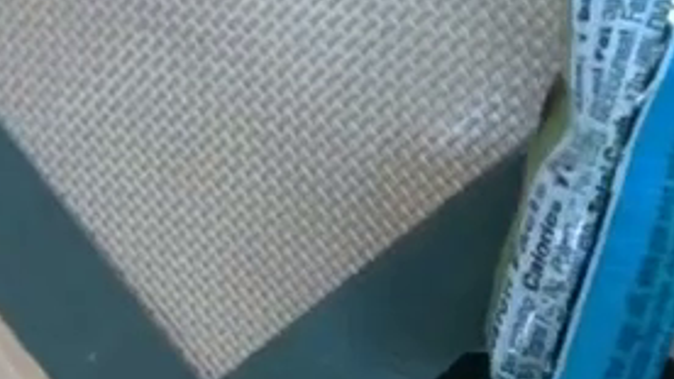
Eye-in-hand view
1. How far from the camera would you say the blue-wrapped bar near (672,223) is?
0.08 m.
2. Please report the distance between the lens and the surface at (196,370).
0.14 m.
3. Estimate how far the surface at (587,218) lies from the surface at (670,189) in the physical scene.
0.01 m.
4. Report the point-to-point distance between the surface at (443,89) and the blue-wrapped bar near (672,223).
0.04 m.
5. Estimate how far from the lens the surface at (162,182) is.
0.14 m.
